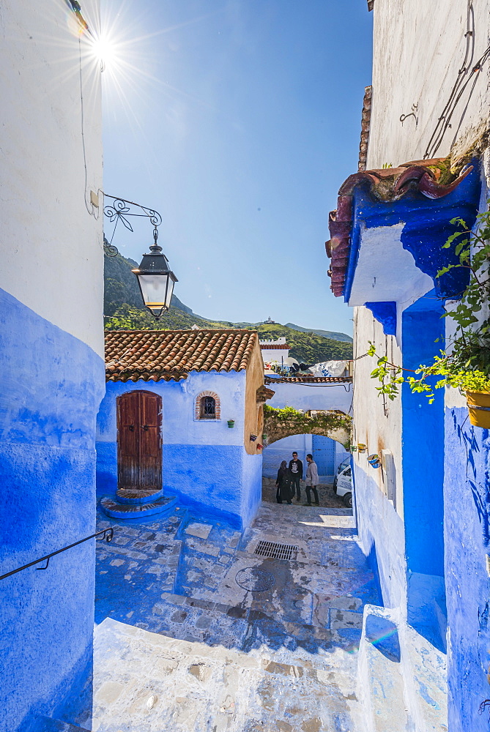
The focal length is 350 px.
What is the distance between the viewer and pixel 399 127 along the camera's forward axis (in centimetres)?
368

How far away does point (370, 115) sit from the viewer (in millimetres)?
6320

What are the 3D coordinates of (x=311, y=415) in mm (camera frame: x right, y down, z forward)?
(2544, 1887, 13492)

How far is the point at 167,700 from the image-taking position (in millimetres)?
3609

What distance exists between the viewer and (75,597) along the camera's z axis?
3426 millimetres

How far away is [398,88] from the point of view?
380cm

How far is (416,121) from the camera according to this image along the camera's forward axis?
3.04 meters

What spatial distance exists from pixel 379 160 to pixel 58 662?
6883 millimetres

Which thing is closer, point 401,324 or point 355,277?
point 355,277

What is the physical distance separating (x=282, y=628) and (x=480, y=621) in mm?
4281

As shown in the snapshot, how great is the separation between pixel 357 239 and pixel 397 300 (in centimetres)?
157

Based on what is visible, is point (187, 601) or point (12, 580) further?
point (187, 601)

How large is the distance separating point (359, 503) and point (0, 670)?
767cm

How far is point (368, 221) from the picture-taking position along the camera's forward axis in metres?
2.06

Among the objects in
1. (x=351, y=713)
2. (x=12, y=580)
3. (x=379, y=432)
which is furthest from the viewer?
(x=379, y=432)

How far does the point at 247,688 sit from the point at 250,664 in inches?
14.1

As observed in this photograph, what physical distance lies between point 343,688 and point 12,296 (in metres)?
5.13

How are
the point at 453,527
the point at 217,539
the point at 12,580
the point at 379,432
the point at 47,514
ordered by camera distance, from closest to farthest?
the point at 453,527, the point at 12,580, the point at 47,514, the point at 379,432, the point at 217,539

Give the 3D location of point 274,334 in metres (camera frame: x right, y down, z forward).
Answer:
(3.68, -3.91, 44.38)

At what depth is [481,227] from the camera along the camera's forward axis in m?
1.83

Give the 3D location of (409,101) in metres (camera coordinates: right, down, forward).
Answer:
(1.54, -2.49, 3.32)

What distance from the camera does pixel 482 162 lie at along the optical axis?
1.77 m

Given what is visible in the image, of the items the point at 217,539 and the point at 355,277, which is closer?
the point at 355,277
